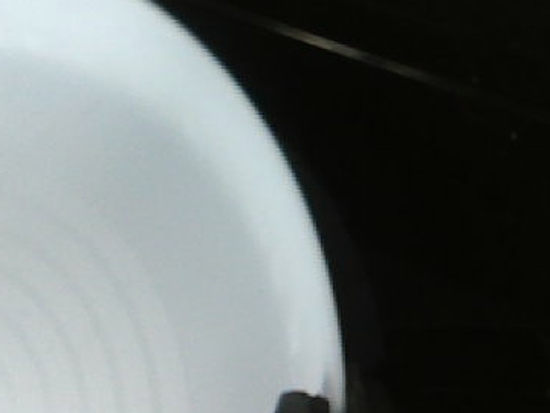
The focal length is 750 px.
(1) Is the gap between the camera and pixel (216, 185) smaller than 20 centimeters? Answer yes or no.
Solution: yes
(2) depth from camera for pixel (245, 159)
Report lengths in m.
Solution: 0.131 meters
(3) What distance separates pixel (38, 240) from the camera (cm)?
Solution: 14.8 centimeters
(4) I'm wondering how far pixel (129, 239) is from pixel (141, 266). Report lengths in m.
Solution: 0.006 meters
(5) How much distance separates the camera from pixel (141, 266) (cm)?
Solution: 14.1 centimeters
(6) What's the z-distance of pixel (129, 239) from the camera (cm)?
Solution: 14.3 centimeters
